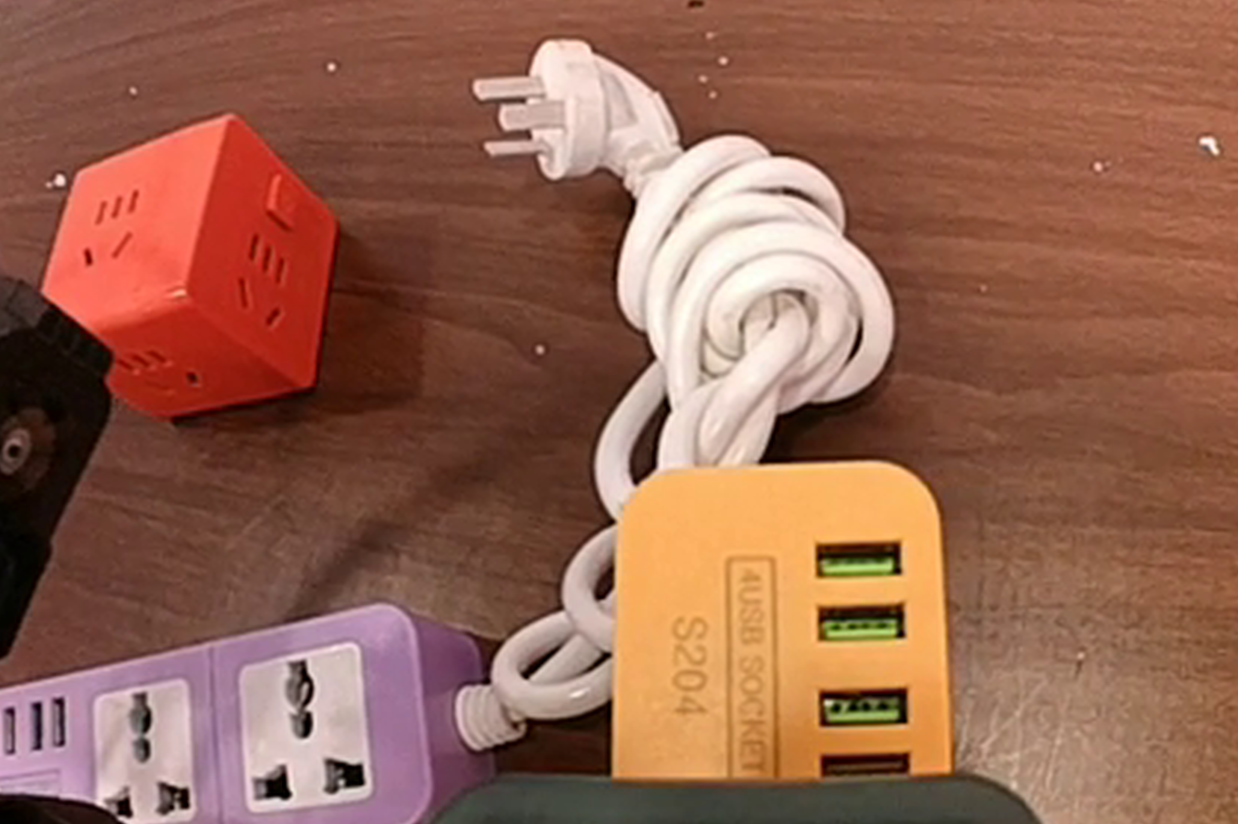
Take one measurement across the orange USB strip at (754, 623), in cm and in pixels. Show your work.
Actual span ≈ 4.8 cm
Edges: (615, 630), (946, 615)
Span in the image = sqrt((946 - 615)^2 + (630 - 615)^2) = 331 px
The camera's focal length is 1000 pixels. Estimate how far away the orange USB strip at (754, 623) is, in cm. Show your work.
Distance from the camera = focal length * actual span / span in the image = 1000 * 4.8 / 331 = 14.5 cm
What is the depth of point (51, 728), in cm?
21.7
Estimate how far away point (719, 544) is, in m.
0.148
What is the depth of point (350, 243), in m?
0.283
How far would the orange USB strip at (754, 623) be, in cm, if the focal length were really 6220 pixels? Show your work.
Distance from the camera = focal length * actual span / span in the image = 6220 * 4.8 / 331 = 90.2 cm
